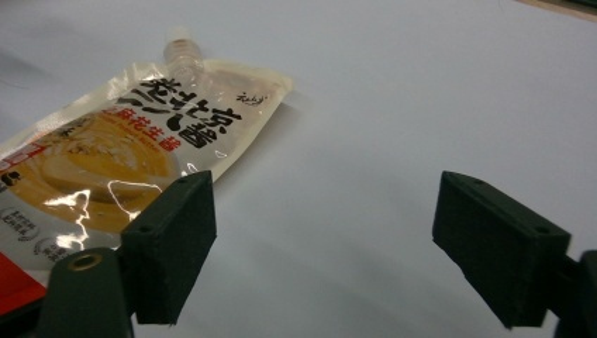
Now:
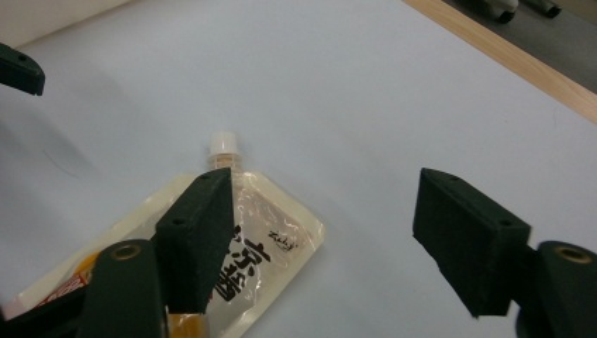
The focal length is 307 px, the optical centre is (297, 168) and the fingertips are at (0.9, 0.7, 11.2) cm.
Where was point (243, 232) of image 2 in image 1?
[210, 103]
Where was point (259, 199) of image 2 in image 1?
[222, 74]
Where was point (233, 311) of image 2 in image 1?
[206, 158]
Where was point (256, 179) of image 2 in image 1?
[217, 62]
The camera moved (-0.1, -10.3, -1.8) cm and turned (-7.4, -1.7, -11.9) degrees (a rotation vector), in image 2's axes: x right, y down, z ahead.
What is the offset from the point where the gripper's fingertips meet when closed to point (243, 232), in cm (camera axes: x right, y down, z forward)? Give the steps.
In image 1: (210, 103)
Lens distortion: small
With the camera's turn undone = (210, 103) rotated by (7.4, 1.7, 11.9) degrees = (236, 45)
Disparity in y = 45 - 232 = -187 px
Pixels from centre = 45 - 168 = -123 px
Depth = (focal length * move down - pixels from centre * move ahead) / disparity = (307 * (-10.3) - (-123) * (-1.8)) / (-187) = (-3162.1 - 221.4) / (-187) = -3383.5 / (-187) = 18.1 cm
Right of the camera = (x - centre x) * depth / focal length = (243 - 297) * 18.1 / 307 = -3.2 cm
Down from the camera = (y - centre y) * depth / focal length = (232 - 168) * 18.1 / 307 = 3.8 cm
From the fingertips = (right, down, depth) - fingertips = (-3.2, 3.8, 18.1) - (0.9, 0.7, 11.2) = (-4.1, 3.1, 6.9) cm
Is that point where the fingertips would close? no
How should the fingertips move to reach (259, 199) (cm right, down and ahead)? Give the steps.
In image 1: (222, 74)
Lens distortion: small
With the camera's turn undone = (222, 74) rotated by (7.4, 1.7, 11.9) degrees = (254, 16)
Disparity in y = 16 - 199 = -183 px
Pixels from centre = 16 - 168 = -152 px
Depth = (focal length * move down - pixels from centre * move ahead) / disparity = (307 * (-10.3) - (-152) * (-1.8)) / (-183) = (-3162.1 - 273.6) / (-183) = -3435.7 / (-183) = 18.8 cm
Right of the camera = (x - centre x) * depth / focal length = (259 - 297) * 18.8 / 307 = -2.3 cm
Down from the camera = (y - centre y) * depth / focal length = (199 - 168) * 18.8 / 307 = 1.9 cm
From the fingertips = (right, down, depth) - fingertips = (-2.3, 1.9, 18.8) - (0.9, 0.7, 11.2) = (-3.2, 1.2, 7.6) cm
Is that point where the fingertips would close? no
